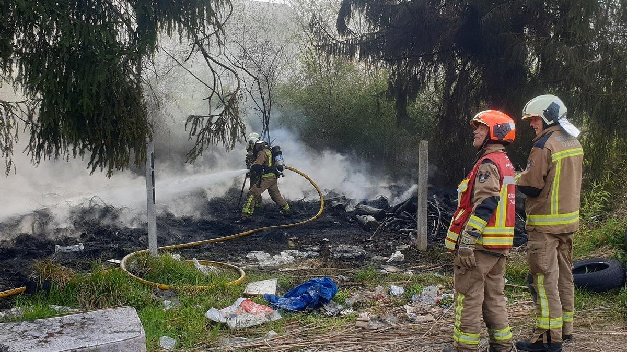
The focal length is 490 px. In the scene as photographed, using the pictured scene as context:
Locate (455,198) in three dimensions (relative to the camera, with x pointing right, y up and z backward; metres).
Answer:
(3.08, -0.49, -10.62)

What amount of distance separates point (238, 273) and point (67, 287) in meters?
1.95

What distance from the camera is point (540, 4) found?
838 centimetres

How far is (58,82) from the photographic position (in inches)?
175

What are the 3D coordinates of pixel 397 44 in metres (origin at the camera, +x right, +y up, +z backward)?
(1.79, 2.81, -10.42)

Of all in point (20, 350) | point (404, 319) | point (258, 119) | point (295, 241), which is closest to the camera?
point (20, 350)

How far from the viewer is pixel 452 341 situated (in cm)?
393

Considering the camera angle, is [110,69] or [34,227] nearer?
[110,69]

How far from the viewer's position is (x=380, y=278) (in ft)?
18.9

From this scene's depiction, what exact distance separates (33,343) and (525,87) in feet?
27.6

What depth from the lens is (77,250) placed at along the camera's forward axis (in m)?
7.05

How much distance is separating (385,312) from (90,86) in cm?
341

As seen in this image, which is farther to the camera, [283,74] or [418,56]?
[283,74]

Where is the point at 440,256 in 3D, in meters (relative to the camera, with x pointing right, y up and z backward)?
(1.79, -1.14, -6.92)

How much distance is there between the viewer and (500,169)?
3.46 metres

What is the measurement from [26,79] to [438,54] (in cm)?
813

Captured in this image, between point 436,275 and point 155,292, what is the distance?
3.18 metres

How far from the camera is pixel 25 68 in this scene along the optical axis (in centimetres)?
446

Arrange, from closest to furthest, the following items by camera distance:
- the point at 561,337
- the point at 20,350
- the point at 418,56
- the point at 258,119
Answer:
the point at 20,350
the point at 561,337
the point at 418,56
the point at 258,119

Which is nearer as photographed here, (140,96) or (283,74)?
(140,96)

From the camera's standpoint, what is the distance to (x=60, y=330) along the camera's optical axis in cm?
341

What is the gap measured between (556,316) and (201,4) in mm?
4473

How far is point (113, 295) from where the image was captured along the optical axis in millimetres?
4555
